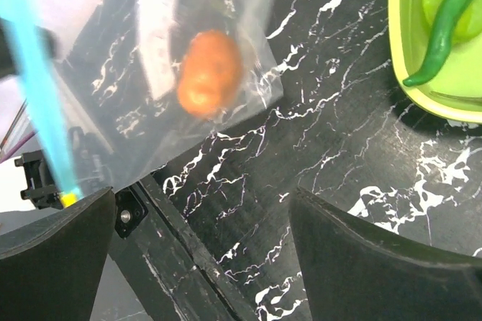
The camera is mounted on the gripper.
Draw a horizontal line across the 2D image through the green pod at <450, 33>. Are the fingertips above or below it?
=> below
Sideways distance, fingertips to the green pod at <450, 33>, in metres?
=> 0.209 m to the right
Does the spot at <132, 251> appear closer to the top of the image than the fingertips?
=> no
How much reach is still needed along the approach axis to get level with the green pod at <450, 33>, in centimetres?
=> 15.7 cm
